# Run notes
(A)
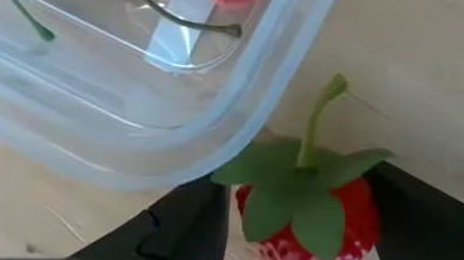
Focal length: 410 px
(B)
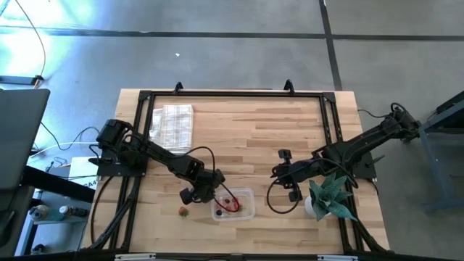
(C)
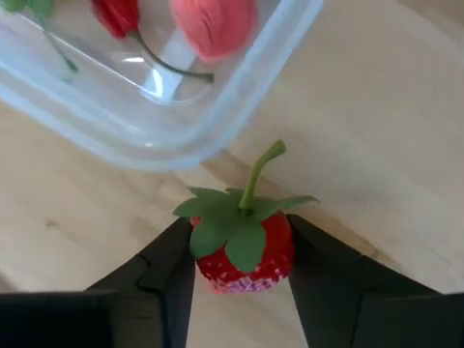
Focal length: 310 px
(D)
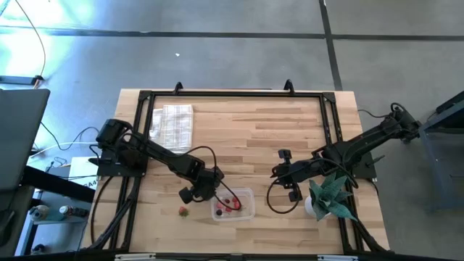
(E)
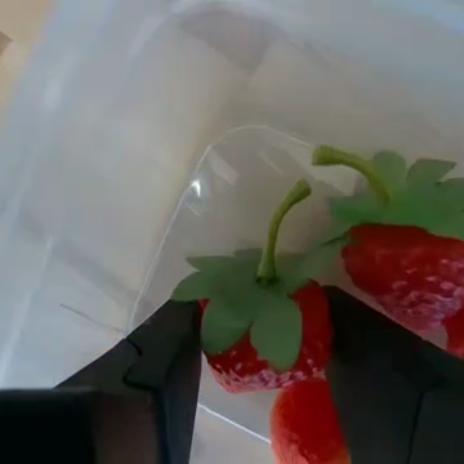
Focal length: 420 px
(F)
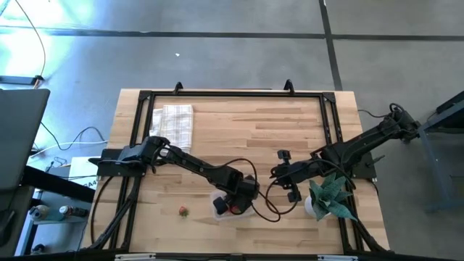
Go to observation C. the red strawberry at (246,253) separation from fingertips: 1.0 inches
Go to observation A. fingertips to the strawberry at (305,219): 0.8 inches
